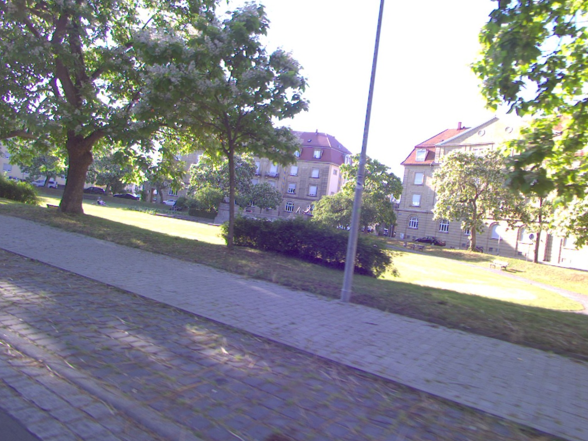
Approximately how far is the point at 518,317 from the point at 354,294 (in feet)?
9.17

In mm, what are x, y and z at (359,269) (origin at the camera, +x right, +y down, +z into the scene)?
(1725, 1235, 10650)

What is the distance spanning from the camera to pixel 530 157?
800cm

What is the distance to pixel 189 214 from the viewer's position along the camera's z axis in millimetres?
68748

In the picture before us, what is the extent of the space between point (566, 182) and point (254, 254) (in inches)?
305

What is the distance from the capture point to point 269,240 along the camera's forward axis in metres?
12.8

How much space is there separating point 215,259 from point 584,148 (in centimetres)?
927

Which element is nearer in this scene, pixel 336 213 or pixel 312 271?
pixel 312 271

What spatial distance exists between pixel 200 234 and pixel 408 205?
5462 centimetres

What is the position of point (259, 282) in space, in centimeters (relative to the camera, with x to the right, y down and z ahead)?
(-67, 118, 820)

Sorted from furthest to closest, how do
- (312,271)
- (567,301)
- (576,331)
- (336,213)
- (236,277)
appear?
(336,213) → (567,301) → (312,271) → (236,277) → (576,331)

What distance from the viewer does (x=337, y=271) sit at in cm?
996

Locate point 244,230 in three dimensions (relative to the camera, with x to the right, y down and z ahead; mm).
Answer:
(-1524, 312, 12985)

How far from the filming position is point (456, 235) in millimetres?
68309

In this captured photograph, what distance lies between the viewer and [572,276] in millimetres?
28935

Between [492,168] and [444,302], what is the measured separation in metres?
41.7

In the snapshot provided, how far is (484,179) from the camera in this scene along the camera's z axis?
137 ft

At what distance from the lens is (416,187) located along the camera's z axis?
3005 inches

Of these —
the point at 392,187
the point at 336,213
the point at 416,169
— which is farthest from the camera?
the point at 416,169

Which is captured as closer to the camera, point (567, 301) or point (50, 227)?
point (50, 227)

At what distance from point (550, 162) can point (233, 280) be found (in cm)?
865

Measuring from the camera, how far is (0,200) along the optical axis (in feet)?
70.7

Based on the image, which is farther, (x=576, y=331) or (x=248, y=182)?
(x=248, y=182)
